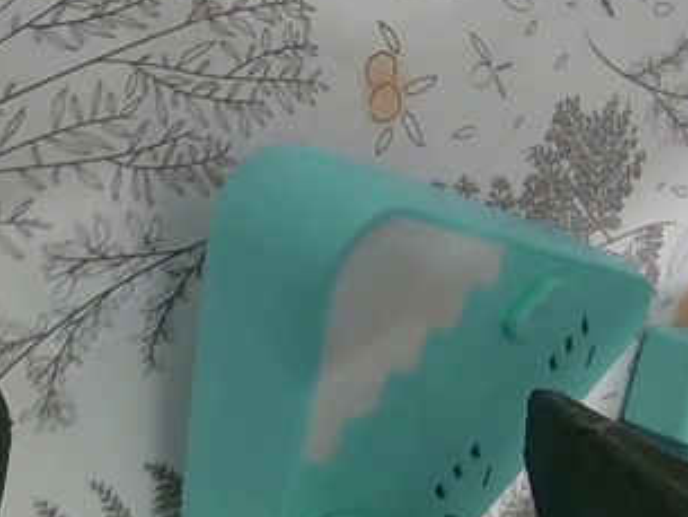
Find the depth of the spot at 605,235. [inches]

10.9

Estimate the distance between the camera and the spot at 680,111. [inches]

11.2

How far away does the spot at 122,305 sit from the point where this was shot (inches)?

7.2

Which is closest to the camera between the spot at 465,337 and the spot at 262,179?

spot at 262,179

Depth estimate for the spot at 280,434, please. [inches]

6.3

